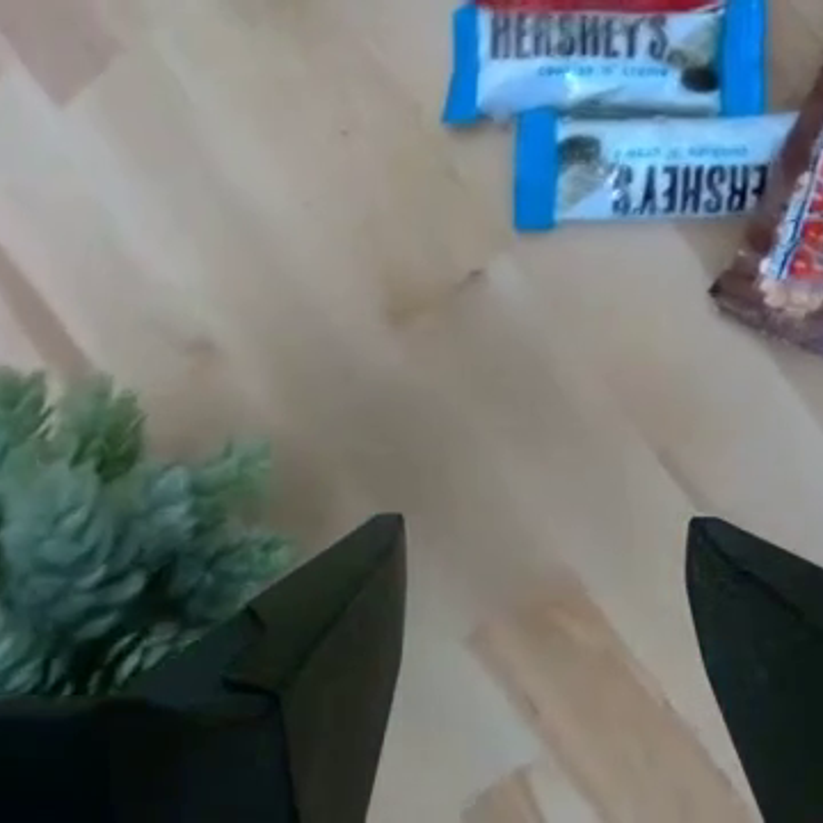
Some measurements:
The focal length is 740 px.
Query: How far would my fingertips travel in a straight line to get to the blue-and-silver candy bars at (x=641, y=165)?
[a] 14.5 centimeters
[b] 6.7 centimeters
Result: a
